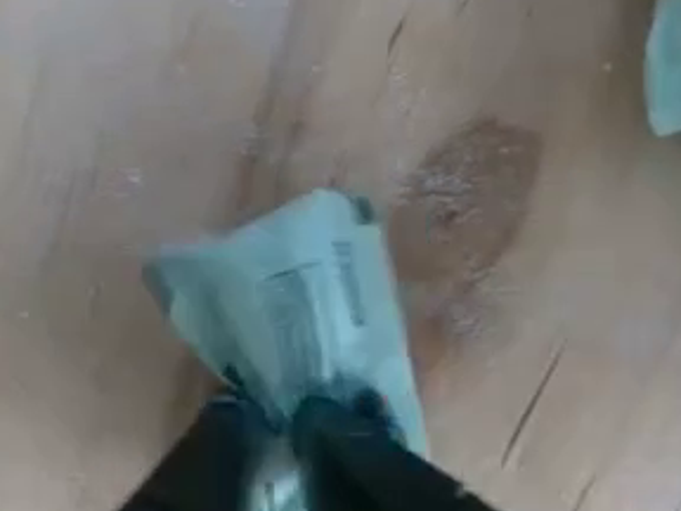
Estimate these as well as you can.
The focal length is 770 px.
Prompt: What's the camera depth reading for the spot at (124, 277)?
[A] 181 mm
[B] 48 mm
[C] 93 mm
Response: C

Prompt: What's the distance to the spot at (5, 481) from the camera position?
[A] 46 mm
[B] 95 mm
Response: B

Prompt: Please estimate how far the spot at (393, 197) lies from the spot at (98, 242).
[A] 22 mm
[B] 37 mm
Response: B

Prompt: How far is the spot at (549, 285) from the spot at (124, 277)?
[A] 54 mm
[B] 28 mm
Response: A

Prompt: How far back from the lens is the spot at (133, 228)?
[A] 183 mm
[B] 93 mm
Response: B

